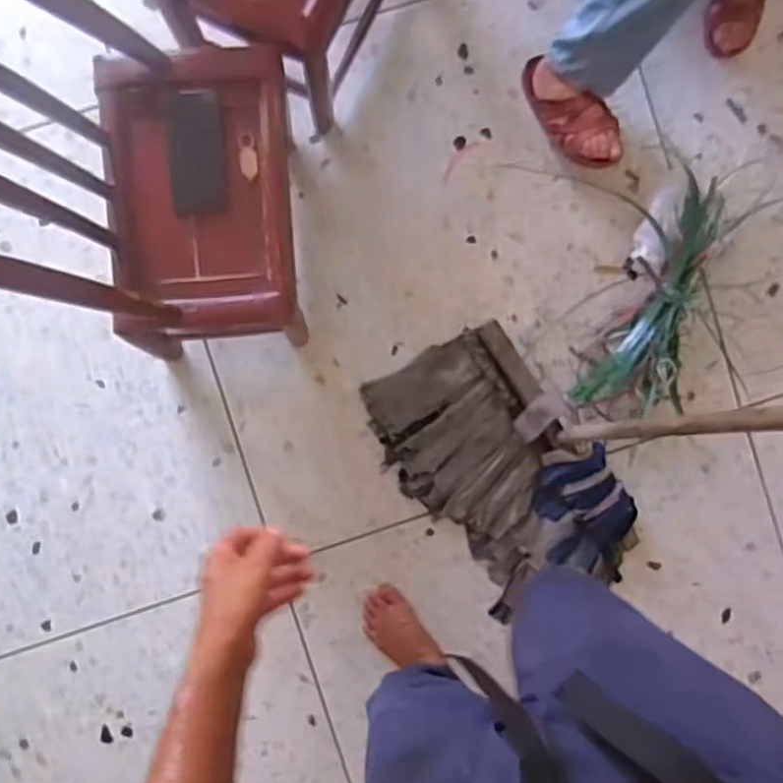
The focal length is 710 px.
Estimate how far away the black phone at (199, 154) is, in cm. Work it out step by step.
Edges: (190, 90), (202, 217)
True size across the view ≈ 18.0 cm
Size in pixels = √((202 − 190)² + (217 − 90)²) = 128 px
Depth = focal length × true size / size in pixels = 710 × 18.0 / 128 = 99.8 cm
